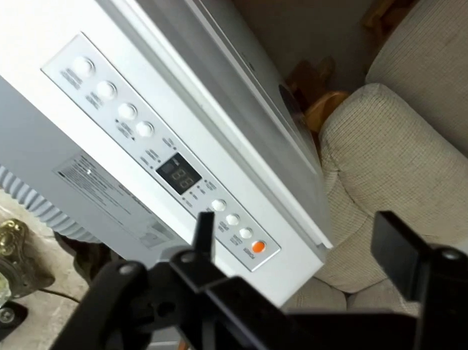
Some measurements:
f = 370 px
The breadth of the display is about 4 centimetres.
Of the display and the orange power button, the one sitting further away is the orange power button.
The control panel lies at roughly 34 centimetres from the camera.
